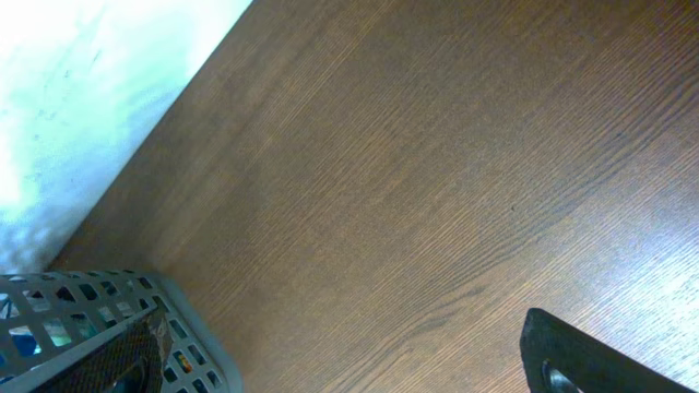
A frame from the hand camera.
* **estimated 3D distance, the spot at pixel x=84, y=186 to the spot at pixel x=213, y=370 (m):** 0.295
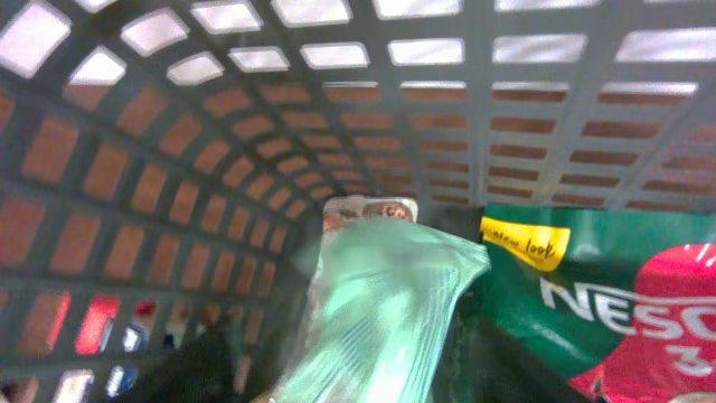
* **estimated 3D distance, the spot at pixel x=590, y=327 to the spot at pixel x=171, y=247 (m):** 0.218
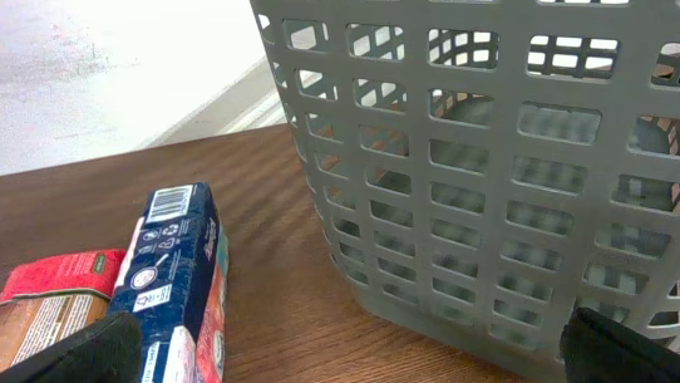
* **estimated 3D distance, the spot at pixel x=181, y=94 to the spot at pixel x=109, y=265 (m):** 0.301
